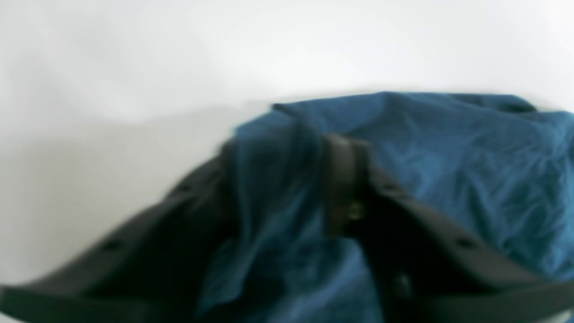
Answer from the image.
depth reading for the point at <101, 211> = 9 cm
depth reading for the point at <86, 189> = 9 cm
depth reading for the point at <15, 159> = 8 cm
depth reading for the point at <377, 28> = 12 cm
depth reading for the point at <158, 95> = 9 cm
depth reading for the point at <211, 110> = 10 cm
